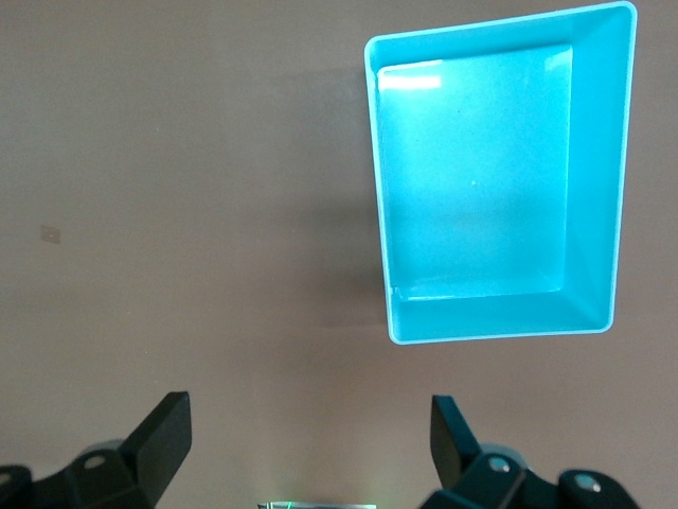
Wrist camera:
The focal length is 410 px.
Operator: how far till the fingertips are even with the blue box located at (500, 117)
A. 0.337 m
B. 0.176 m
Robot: A
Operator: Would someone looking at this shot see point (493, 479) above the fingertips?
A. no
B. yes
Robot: A
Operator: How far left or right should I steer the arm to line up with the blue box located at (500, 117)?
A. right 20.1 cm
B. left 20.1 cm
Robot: A
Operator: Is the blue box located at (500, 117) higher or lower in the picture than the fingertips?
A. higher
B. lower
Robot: A
